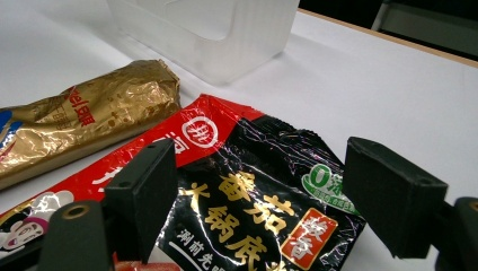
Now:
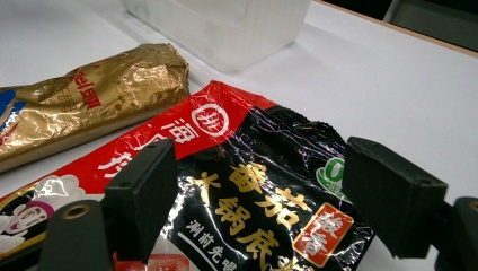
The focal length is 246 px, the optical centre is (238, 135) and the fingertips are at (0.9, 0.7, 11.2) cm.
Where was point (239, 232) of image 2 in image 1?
[228, 239]
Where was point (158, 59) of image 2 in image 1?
[150, 75]
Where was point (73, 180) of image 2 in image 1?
[69, 195]
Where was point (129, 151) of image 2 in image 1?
[122, 166]
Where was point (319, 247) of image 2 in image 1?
[305, 251]
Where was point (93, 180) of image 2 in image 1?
[87, 194]
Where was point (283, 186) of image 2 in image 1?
[271, 194]
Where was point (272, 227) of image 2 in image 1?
[260, 233]
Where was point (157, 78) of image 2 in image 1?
[148, 94]
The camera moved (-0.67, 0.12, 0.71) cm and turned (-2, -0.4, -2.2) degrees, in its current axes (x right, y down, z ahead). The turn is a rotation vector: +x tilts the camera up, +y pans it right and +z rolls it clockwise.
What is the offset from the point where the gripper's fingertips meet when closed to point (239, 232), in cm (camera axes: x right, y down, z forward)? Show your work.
In image 1: (228, 239)
Lens distortion: small
With the camera's turn undone = (228, 239) rotated by (2, 0.4, 2.2) degrees = (226, 229)
Disparity in x = 226 - 239 = -13 px
Pixels from centre = 226 - 238 = -12 px
Depth = (focal length * move right - pixels from centre * move ahead) / disparity = (246 * (-0.67) - (-12) * 0.71) / (-13) = (-164.82 - (-8.52)) / (-13) = -156.3 / (-13) = 12.0 cm
Right of the camera = (x - centre x) * depth / focal length = (239 - 238) * 12.0 / 246 = 0.0 cm
Down from the camera = (y - centre y) * depth / focal length = (232 - 135) * 12.0 / 246 = 4.7 cm
Offset = (right, down, depth) - fingertips = (0.0, 4.7, 12.0) - (0.9, 0.7, 11.2) = (-0.9, 4.0, 0.8) cm
Is that point where the fingertips would close? no
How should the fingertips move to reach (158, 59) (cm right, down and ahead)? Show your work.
In image 1: (150, 75)
Lens distortion: small
With the camera's turn undone = (150, 75) rotated by (2, 0.4, 2.2) degrees = (154, 63)
Disparity in x = 154 - 158 = -4 px, too small to triangulate
Depth: about 20.8 cm
Right of the camera = (x - centre x) * depth / focal length = (158 - 238) * 20.8 / 246 = -6.8 cm
Down from the camera = (y - centre y) * depth / focal length = (59 - 135) * 20.8 / 246 = -6.4 cm
Offset = (right, down, depth) - fingertips = (-6.8, -6.4, 20.8) - (0.9, 0.7, 11.2) = (-7.7, -7.1, 9.6) cm
Is that point where the fingertips would close? no
